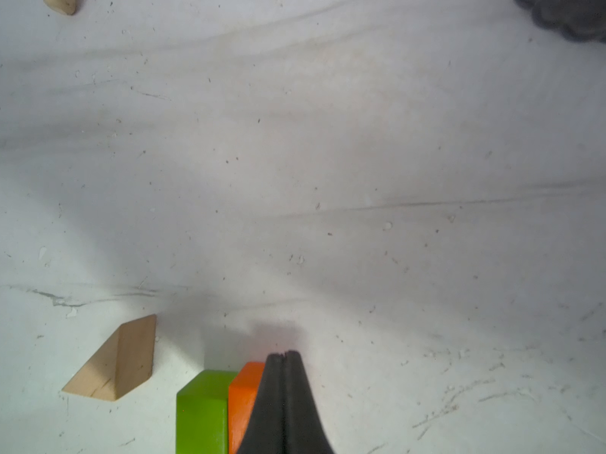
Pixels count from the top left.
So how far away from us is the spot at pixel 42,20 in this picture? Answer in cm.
Approximately 20.8 centimeters.

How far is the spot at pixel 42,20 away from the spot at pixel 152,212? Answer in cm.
Looks like 21.4 centimeters.

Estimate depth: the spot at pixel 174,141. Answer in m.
That's 0.178 meters.

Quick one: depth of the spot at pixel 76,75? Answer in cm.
The spot at pixel 76,75 sits about 19.7 centimeters away.

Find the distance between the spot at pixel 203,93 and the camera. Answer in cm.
Roughly 17.7 centimeters from the viewpoint.

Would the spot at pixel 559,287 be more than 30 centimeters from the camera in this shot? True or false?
false

